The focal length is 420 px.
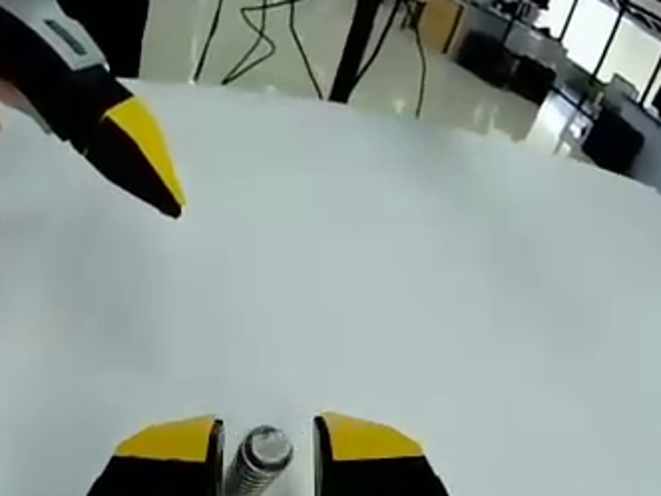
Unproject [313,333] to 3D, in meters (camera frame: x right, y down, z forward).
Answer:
(-0.008, 0.044, 0.215)

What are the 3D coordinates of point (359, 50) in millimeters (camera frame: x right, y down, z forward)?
(59, -330, 659)

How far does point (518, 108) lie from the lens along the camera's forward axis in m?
3.962

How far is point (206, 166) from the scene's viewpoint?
0.965ft

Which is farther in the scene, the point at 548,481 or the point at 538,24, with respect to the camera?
the point at 538,24

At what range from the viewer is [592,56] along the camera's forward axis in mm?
4136

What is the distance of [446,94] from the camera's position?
11.307ft

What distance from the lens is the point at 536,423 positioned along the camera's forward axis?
213mm

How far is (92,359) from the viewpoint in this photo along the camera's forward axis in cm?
16.1

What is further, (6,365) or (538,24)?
(538,24)

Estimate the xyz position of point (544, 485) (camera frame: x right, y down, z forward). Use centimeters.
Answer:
(12.3, 12.7, 18.3)

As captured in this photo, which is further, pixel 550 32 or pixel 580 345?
pixel 550 32

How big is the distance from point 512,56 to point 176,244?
4897 millimetres

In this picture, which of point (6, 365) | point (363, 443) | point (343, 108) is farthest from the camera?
point (343, 108)

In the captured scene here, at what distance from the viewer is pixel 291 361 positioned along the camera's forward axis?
19.8 cm

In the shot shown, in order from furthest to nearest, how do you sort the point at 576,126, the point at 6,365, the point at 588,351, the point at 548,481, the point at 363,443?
the point at 576,126 → the point at 588,351 → the point at 548,481 → the point at 6,365 → the point at 363,443

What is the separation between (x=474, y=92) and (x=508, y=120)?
1.698 ft

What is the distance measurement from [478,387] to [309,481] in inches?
4.48

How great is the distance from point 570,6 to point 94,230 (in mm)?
5985

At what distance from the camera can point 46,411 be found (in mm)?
135

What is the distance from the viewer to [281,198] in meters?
0.291

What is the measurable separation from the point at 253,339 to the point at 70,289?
0.097m

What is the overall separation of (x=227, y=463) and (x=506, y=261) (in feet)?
0.865
